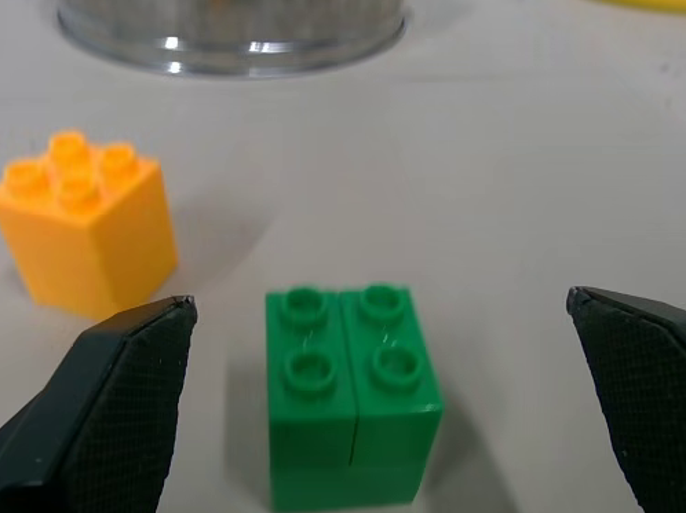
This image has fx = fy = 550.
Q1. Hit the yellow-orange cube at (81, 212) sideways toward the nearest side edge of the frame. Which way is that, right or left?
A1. Left

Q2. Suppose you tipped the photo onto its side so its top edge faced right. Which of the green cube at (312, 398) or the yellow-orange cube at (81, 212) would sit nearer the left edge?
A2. The green cube

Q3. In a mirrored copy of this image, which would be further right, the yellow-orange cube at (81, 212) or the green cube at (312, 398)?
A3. The yellow-orange cube

